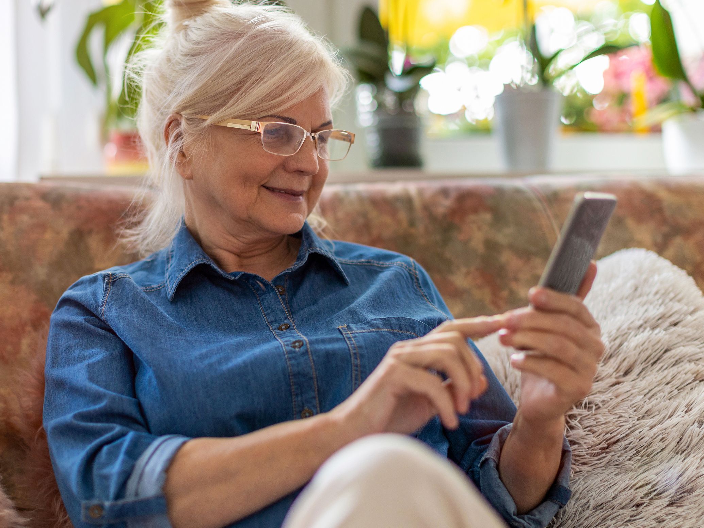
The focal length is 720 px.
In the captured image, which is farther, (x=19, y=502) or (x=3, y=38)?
(x=3, y=38)

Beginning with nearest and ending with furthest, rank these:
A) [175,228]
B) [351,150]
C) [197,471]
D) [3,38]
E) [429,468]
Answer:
[429,468] < [197,471] < [175,228] < [3,38] < [351,150]

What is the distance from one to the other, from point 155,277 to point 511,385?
579 mm

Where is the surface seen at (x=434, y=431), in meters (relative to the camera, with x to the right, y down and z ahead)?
(0.12, 0.24, 1.05)

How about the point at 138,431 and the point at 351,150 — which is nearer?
the point at 138,431

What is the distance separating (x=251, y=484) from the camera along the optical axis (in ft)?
2.67

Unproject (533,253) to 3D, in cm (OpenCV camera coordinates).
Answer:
(37, -2, 149)

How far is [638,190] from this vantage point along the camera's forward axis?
1.58 m

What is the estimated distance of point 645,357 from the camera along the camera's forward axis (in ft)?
3.75

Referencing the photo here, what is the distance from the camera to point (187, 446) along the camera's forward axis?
32.9 inches

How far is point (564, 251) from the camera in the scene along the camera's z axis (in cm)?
74

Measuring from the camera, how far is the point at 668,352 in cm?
115

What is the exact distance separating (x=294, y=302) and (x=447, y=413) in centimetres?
37

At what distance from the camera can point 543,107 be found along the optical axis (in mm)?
2087

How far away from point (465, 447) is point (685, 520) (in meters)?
0.29

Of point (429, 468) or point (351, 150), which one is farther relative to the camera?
point (351, 150)

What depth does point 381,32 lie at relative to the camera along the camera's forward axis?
2.05m

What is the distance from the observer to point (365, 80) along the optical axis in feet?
6.71

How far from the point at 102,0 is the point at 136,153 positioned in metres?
0.47

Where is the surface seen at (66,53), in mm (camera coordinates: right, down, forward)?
(-802, -591, 2005)

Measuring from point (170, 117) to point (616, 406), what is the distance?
32.0 inches

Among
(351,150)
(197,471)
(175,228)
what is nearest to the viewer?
(197,471)

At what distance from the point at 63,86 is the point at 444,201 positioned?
3.87 feet
